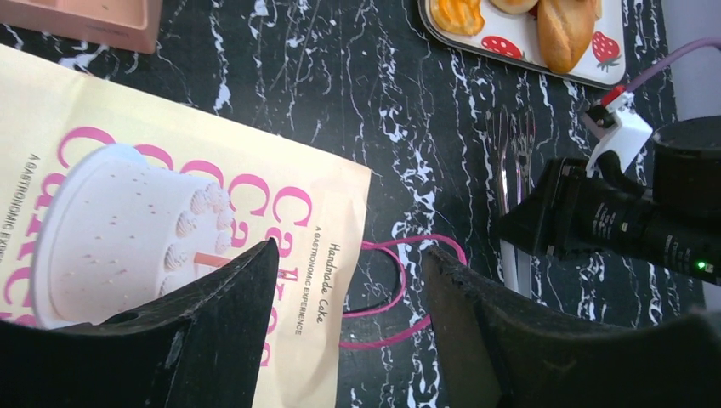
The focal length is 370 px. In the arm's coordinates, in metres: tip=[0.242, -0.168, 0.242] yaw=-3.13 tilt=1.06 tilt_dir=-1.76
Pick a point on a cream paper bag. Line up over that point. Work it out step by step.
Cream paper bag: pixel (149, 187)
Where the gripper would land: (291, 258)
Error right in the picture ≈ -0.097 m
Error up in the picture ≈ 0.046 m
Picture right, in the arm's axes = (cos(yaw), sin(yaw)) = (cos(-3.13), sin(-3.13)) = (-1.000, -0.012)
Picture up, in the arm's axes = (-sin(yaw), cos(yaw)) = (0.012, -1.000)
Move = error right × picture right + error up × picture up = -0.097 × (-1.000, -0.012) + 0.046 × (0.012, -1.000) = (0.098, -0.045) m
Goal = tip + move = (0.242, -0.168) + (0.098, -0.045) = (0.340, -0.213) m
Distance to move = √(0.098² + (-0.045)²) = 0.108 m
Already lined up (within 0.02 m)? 0.108 ≥ 0.02, so no
